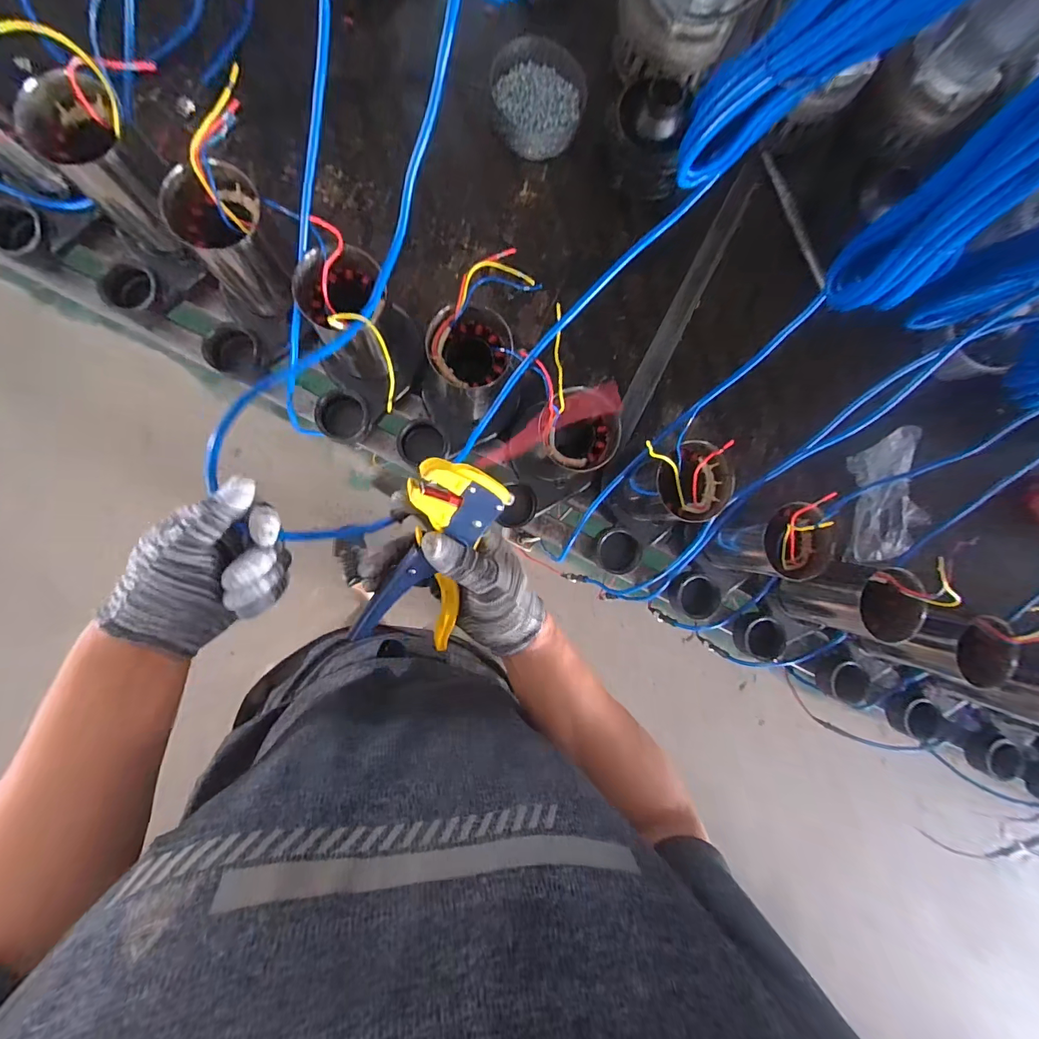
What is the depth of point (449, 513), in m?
0.326
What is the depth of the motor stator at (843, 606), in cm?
60.6
